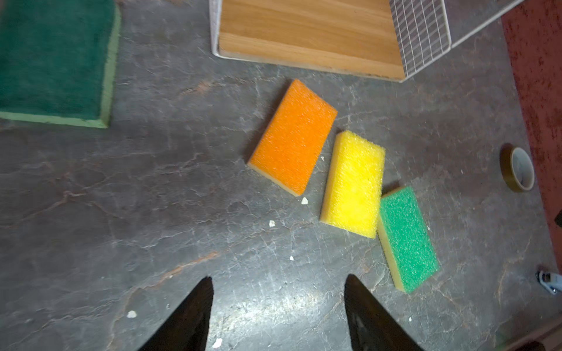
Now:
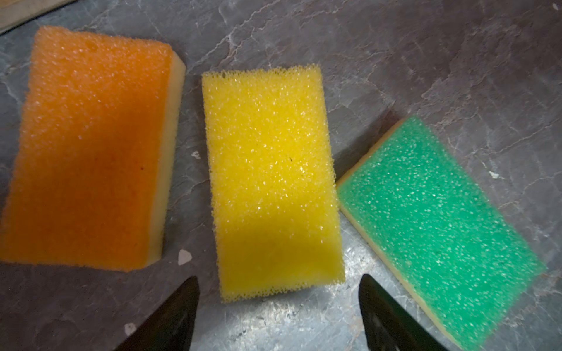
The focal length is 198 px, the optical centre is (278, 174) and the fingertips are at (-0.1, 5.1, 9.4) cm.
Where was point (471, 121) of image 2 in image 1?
[425, 201]
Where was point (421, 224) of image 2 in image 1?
[403, 230]
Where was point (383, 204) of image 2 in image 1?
[392, 215]
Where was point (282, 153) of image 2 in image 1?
[364, 176]
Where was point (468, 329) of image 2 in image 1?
[409, 281]
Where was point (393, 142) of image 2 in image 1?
[401, 192]
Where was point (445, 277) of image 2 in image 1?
[406, 255]
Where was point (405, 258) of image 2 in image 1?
[394, 241]
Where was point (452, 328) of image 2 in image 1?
[403, 278]
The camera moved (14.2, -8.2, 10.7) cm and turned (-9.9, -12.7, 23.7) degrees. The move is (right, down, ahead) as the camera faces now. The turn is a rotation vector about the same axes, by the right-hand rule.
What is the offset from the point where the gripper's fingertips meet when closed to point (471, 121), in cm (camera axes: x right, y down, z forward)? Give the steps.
In image 1: (425, 201)
Lens distortion: small, but non-square pixels can throw off triangulation
Depth by eye ~ 14.2 cm
Right of the camera ~ 13.9 cm
Down from the camera ~ -3.5 cm
From the fingertips = (right, down, depth) - fingertips = (13.9, -3.5, 14.2) - (-0.1, 5.1, 9.4) = (14.0, -8.6, 4.8) cm
Would the fingertips close on that exact spot? no
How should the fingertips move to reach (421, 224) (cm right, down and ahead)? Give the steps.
In image 1: (403, 230)
Lens distortion: small
With the camera's turn undone = (403, 230) rotated by (9.9, 12.7, -23.7) degrees = (480, 128)
Disparity in y = 128 - 224 = -96 px
Pixels from centre = 128 - 174 = -46 px
Depth = (focal length * move down - pixels from centre * move ahead) / disparity = (198 * (-8.2) - (-46) * 10.7) / (-96) = (-1623.6 - (-492.2)) / (-96) = -1131.4 / (-96) = 11.8 cm
Right of the camera ~ 8.5 cm
Down from the camera ~ 2.8 cm
From the fingertips = (right, down, depth) - fingertips = (8.5, 2.8, 11.8) - (-0.1, 5.1, 9.4) = (8.6, -2.3, 2.4) cm
Would the fingertips close on that exact spot? no
